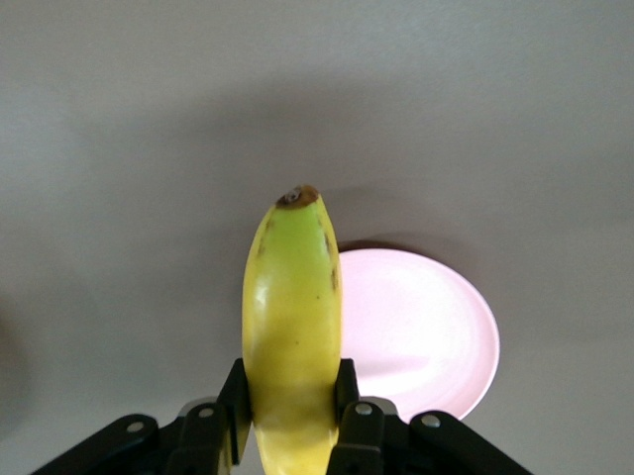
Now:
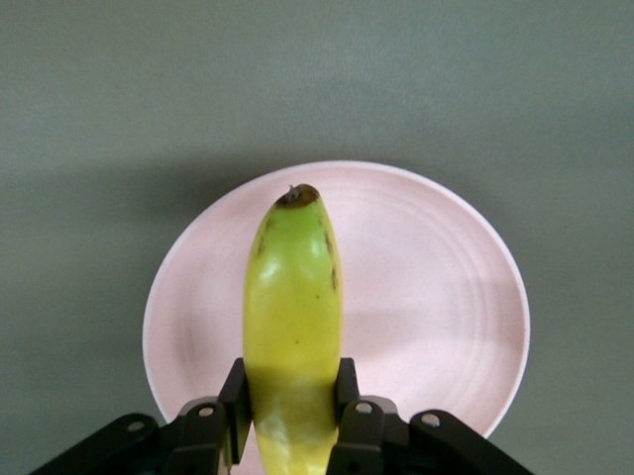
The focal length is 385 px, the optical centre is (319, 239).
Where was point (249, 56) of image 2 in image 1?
[301, 177]
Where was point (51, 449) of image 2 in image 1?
hidden
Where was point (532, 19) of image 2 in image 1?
[496, 134]
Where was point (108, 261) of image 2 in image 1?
[222, 304]
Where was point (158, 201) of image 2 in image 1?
hidden
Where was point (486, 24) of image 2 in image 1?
[463, 140]
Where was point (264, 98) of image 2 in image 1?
hidden
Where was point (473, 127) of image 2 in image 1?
[458, 207]
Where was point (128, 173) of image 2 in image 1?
[230, 253]
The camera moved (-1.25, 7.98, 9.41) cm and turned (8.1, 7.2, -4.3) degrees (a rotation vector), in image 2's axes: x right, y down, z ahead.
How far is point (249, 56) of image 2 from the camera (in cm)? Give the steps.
In image 1: (301, 177)
Lens distortion: small
With the camera's turn undone = (301, 177) rotated by (-8.1, -7.2, 4.3) degrees = (255, 229)
Parallax in y = 229 − 56 = 173 px
Pixels from centre = 229 − 239 = -10 px
Depth = (focal length × move down − pixels from centre × move ahead) ÷ parallax = (385 × 7.98 − (-10) × 9.41) ÷ 173 = (3072.3 − (-94.1)) ÷ 173 = 3166.4 ÷ 173 = 18.3 cm
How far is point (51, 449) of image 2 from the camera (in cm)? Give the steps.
In image 1: hidden, so can't triangulate
Estimated depth ≈ 23.6 cm
